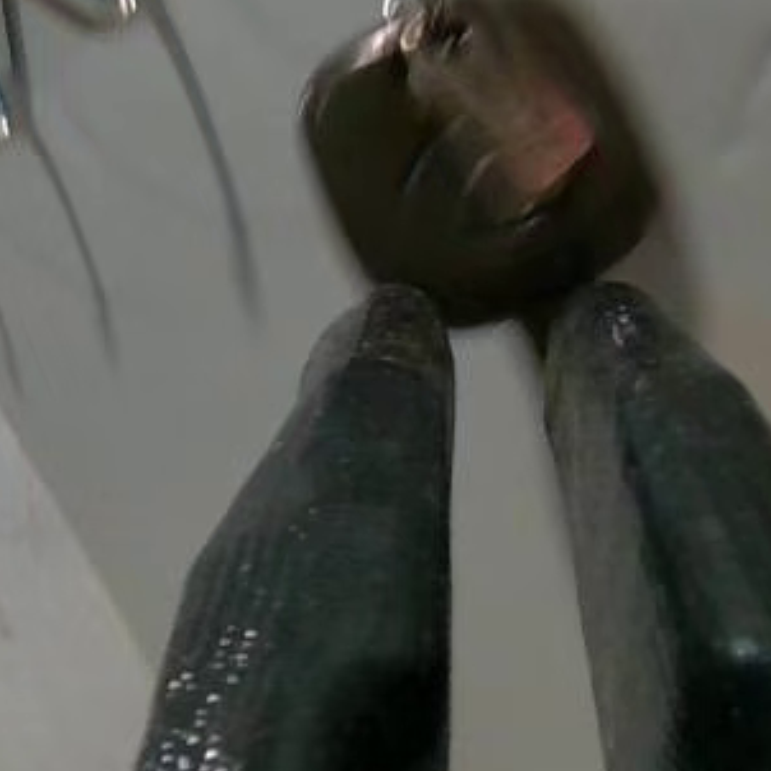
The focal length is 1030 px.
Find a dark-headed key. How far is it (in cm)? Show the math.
Position in the image: (478, 162)
Edges: (420, 15), (538, 306)
Apparent span = √((538 - 420)² + (306 - 15)²) = 314 px
True span ≈ 3.5 cm
Distance from the camera = focal length × true span / apparent span = 1030 × 3.5 / 314 = 11.5 cm
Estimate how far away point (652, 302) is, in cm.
10.5
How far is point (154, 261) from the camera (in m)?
0.182
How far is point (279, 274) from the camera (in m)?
0.153
